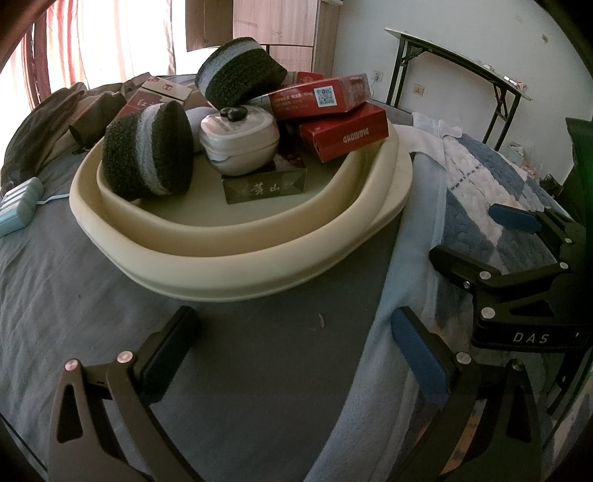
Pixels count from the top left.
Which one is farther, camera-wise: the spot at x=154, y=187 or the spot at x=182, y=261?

The spot at x=154, y=187.

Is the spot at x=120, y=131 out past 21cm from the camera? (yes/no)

No.

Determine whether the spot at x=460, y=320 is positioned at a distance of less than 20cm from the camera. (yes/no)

Yes.

